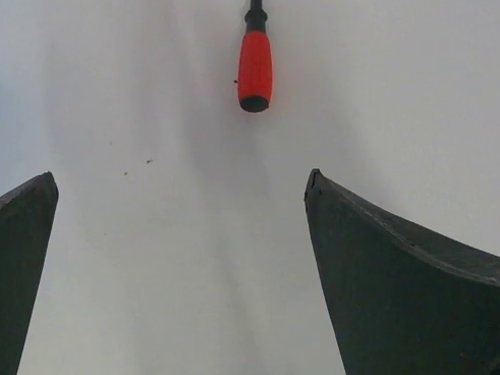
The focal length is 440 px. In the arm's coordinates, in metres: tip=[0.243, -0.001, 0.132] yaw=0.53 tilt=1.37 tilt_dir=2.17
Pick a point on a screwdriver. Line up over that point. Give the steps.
Screwdriver: pixel (255, 64)
Spot straight below the gripper: (243, 258)
Gap right in the picture: about 0.018 m
Gap up in the picture: about 0.117 m
Picture right, in the arm's axes = (cos(yaw), sin(yaw)) = (cos(0.53), sin(0.53)) = (0.863, 0.506)
Picture up, in the arm's axes = (-sin(yaw), cos(yaw)) = (-0.506, 0.863)
Move = gap right * picture right + gap up * picture up = 0.018 * (0.863, 0.506) + 0.117 * (-0.506, 0.863) = (-0.044, 0.110) m
Goal = tip + move = (0.243, -0.001) + (-0.044, 0.110) = (0.199, 0.109) m
Length of the move = sqrt((-0.044)^2 + 0.110^2) = 0.118 m
Lined up before moving (within 0.02 m)? 0.118 >= 0.02, so no
